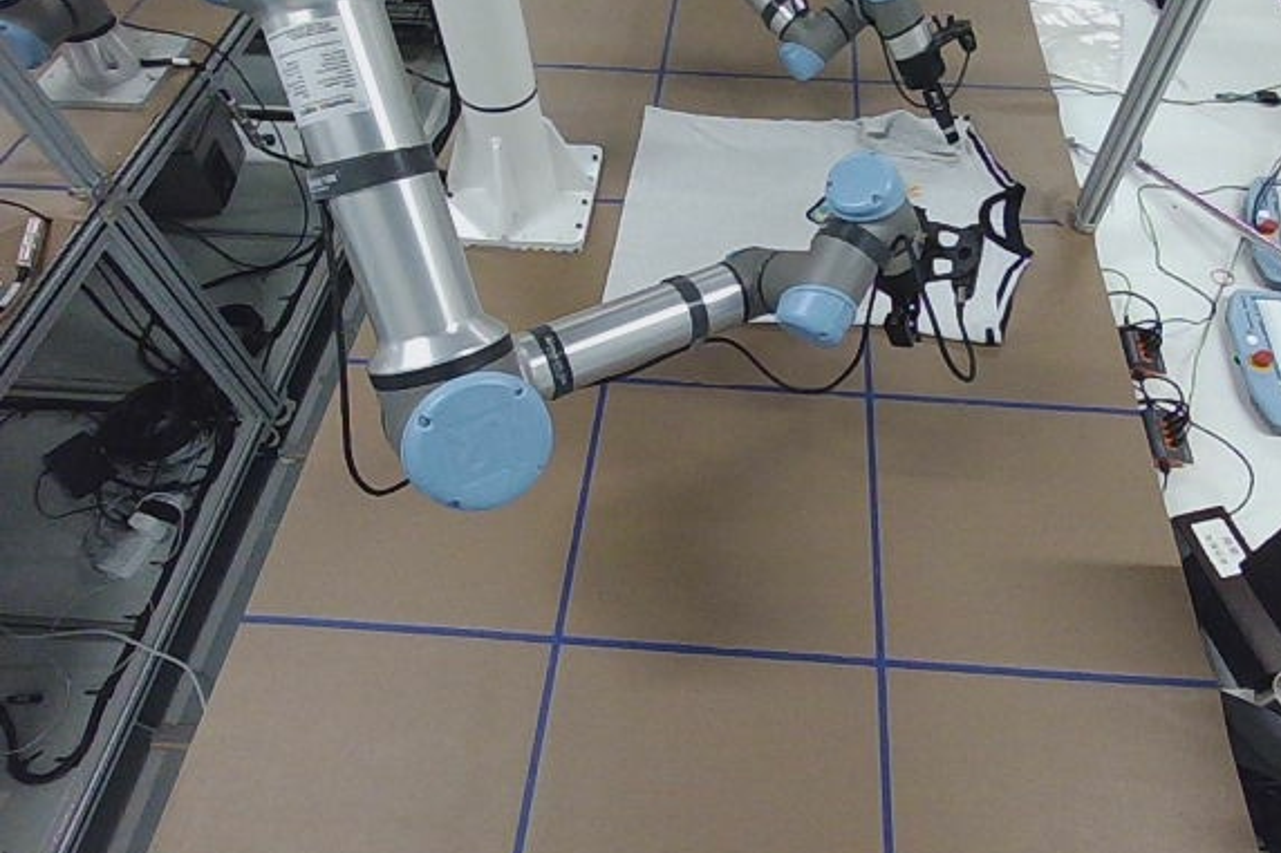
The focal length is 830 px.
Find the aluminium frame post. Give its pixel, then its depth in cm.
(1190, 19), 111.7 cm
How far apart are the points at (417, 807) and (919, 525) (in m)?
0.697
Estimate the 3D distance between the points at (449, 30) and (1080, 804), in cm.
127.9
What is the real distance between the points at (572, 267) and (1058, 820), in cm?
104.2
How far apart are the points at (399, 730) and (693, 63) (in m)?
1.376
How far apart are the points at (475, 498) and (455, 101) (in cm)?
88.5
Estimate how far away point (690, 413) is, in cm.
122.2
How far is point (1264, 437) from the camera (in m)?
1.321
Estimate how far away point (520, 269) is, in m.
1.389
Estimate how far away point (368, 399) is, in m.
1.230
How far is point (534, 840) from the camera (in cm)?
89.8
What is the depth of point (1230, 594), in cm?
109.7
